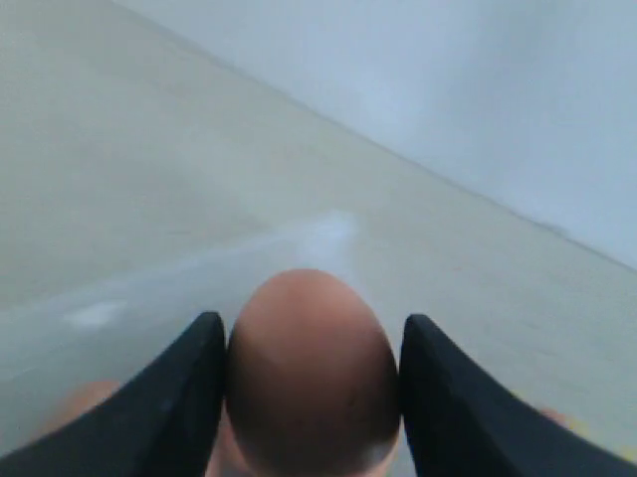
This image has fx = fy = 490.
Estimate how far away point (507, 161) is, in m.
0.47
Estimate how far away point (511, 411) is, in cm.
7.7
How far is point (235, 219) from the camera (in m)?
0.45
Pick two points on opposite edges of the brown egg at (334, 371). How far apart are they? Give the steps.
Actual size ≈ 3.7 cm
Edge pixels: (227, 376), (396, 369)
Size in the image = √((396 - 227)² + (376 - 369)²) = 169 px
